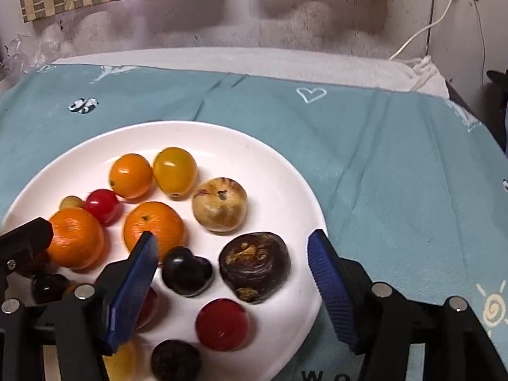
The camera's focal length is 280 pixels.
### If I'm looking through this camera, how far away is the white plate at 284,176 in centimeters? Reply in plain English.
Roughly 21.6 centimeters.

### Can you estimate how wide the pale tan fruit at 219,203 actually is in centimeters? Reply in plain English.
Probably around 4.0 centimeters.

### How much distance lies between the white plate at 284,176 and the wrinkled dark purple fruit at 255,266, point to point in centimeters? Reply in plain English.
approx 8.2 centimeters

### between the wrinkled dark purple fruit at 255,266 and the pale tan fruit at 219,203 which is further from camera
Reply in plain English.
Farther: the pale tan fruit

